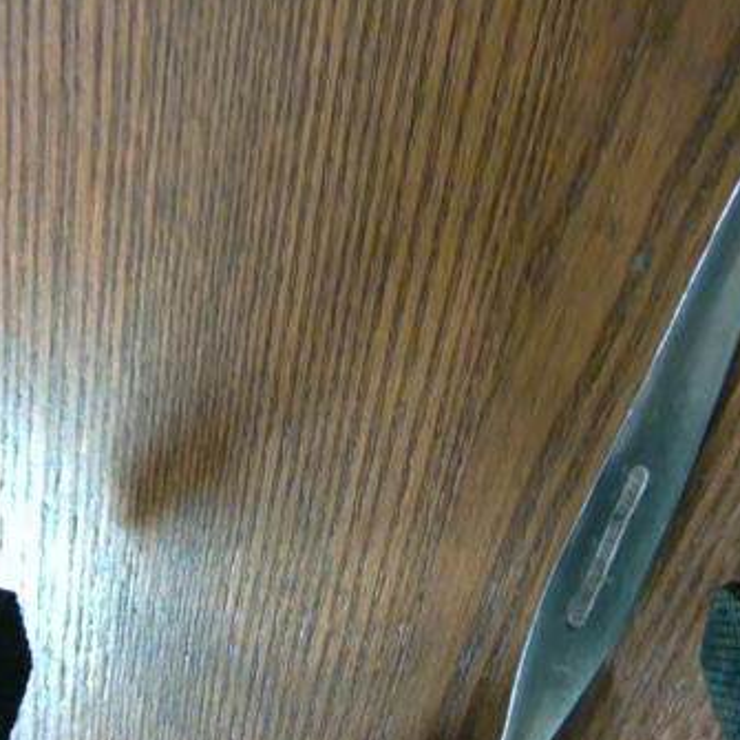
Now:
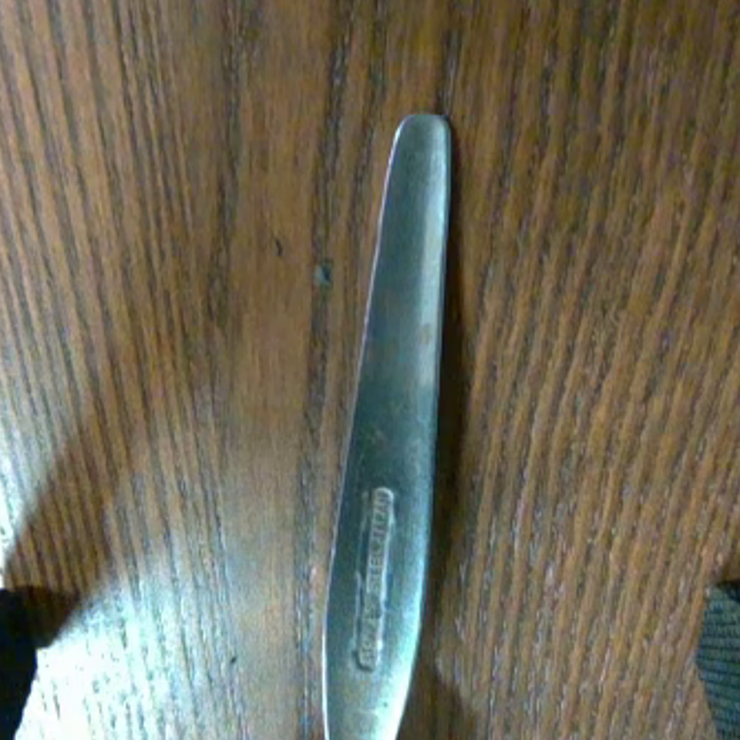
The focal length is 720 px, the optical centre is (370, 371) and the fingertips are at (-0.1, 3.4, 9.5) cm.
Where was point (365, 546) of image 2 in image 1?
[608, 515]
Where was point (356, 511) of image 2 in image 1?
[613, 481]
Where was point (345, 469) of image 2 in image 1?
[616, 440]
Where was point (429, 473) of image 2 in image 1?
[688, 464]
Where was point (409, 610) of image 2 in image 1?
[630, 583]
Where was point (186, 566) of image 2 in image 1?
[413, 499]
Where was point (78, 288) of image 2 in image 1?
[418, 223]
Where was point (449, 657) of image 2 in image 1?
[626, 639]
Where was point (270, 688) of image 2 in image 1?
[443, 631]
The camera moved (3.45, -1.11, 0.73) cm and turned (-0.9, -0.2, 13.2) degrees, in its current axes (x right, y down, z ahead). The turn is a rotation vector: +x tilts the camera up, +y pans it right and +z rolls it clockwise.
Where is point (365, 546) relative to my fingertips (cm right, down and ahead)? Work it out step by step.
In image 1: (608, 515)
Lens distortion: small
Without the rotation = (608, 515) rotated by (0.9, 0.2, -13.2) degrees = (635, 445)
Shift in x = 635 - 365 = 270 px
Pixels from centre = 635 - 370 = 265 px
Depth = (focal length × move right - pixels from centre × move ahead) / shift = (720 × 3.45 - 265 × 0.73) / 270 = (2484 - 193.45) / 270 = 2290.55 / 270 = 8.5 cm
Right of the camera = (x - centre x) × depth / focal length = (365 - 370) × 8.5 / 720 = -0.1 cm
Down from the camera = (y - centre y) × depth / focal length = (546 - 371) × 8.5 / 720 = 2.1 cm
Offset = (right, down, depth) - fingertips = (-0.1, 2.1, 8.5) - (-0.1, 3.4, 9.5) = (0.0, -1.3, -1.0) cm
Would closing now pinch that exact spot? maybe
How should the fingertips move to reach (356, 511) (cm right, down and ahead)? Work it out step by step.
In image 1: (613, 481)
Lens distortion: small
Without the rotation = (613, 481) rotated by (0.9, 0.2, -13.2) degrees = (633, 411)
Shift in x = 633 - 356 = 277 px
Pixels from centre = 633 - 370 = 263 px
Depth = (focal length × move right - pixels from centre × move ahead) / shift = (720 × 3.45 - 263 × 0.73) / 277 = (2484 - 191.99) / 277 = 2292.01 / 277 = 8.3 cm
Right of the camera = (x - centre x) × depth / focal length = (356 - 370) × 8.3 / 720 = -0.2 cm
Down from the camera = (y - centre y) × depth / focal length = (511 - 371) × 8.3 / 720 = 1.6 cm
Offset = (right, down, depth) - fingertips = (-0.2, 1.6, 8.3) - (-0.1, 3.4, 9.5) = (-0.1, -1.8, -1.2) cm
Would closing now pinch that exact spot? no
